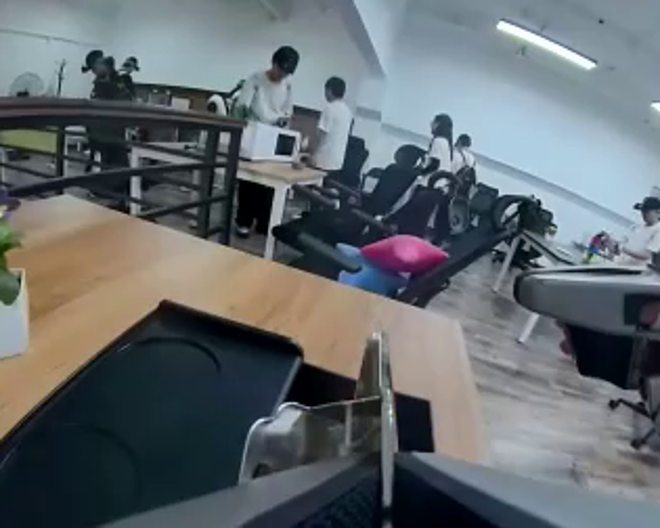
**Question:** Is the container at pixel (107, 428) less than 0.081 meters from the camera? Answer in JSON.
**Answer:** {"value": false}

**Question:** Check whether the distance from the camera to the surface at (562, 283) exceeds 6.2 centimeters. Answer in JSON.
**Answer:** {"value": true}

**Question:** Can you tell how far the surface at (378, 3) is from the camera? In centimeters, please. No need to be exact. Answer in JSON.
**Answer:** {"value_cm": 264}

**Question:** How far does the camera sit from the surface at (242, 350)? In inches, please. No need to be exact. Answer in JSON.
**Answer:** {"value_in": 10}

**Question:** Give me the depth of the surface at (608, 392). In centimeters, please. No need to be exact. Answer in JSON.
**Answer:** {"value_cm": 158}

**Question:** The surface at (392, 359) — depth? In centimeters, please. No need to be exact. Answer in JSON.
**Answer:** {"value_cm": 41}

